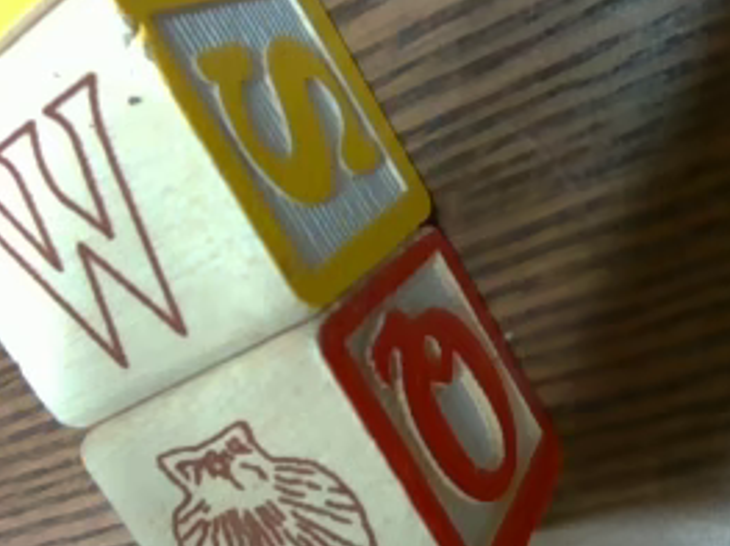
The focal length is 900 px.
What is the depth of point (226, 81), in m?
0.07
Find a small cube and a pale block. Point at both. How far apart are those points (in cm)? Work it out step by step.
Small cube: at (326, 483), depth ≈ 7.7 cm
Pale block: at (148, 239), depth ≈ 7.2 cm
Offset across the image ≈ 2.5 cm
Depth offset = 7.7 - 7.2 = 0.5 cm
Total distance = sqrt(offset across the image^2 + depth offset^2) = sqrt(2.5^2 + 0.5^2) = 2.5 cm
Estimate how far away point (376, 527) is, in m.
0.08
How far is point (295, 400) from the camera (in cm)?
7.5
